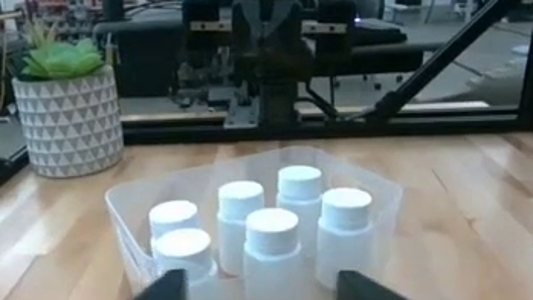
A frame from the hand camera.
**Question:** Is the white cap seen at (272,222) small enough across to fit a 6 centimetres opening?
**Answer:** Yes.

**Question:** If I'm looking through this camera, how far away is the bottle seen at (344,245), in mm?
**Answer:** 350 millimetres.

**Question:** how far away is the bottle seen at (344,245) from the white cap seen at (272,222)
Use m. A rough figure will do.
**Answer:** 0.06 metres.

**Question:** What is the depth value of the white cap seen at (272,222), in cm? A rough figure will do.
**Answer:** 33 centimetres.

